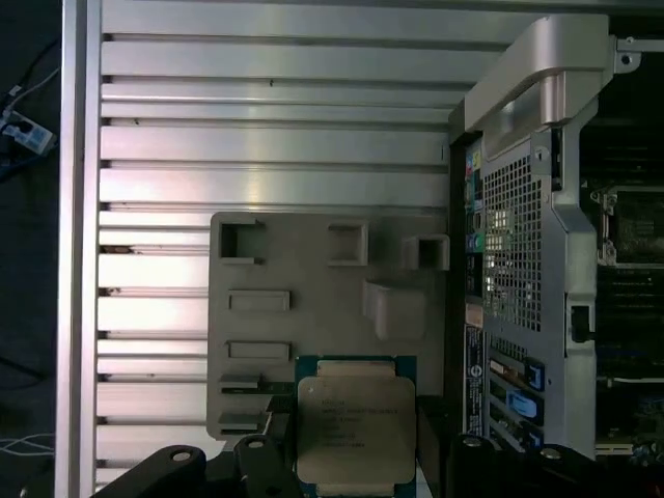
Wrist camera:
Prompt: Say whether the spot at pixel x=25, y=151 sits closer to the lens than the cpu near x=355, y=429 does. (Y/N)
Response: N

Prompt: What depth would a depth sensor at the camera report for the spot at pixel x=626, y=167?
Response: 14.6 inches

Prompt: Depth estimate for the spot at pixel x=158, y=381, please.
Response: 14.9 inches

Prompt: Depth of the spot at pixel x=231, y=240 from the viewer?
Response: 14.2 inches

Prompt: Quick check: how far is the cpu near x=355, y=429 from the spot at pixel x=626, y=167?
Response: 14.8 inches

Prompt: Please report the distance between the lens and the spot at pixel x=257, y=186.
Response: 15.0 inches

Prompt: Estimate how far from the lens the spot at pixel x=429, y=54 is.
Response: 15.2 inches

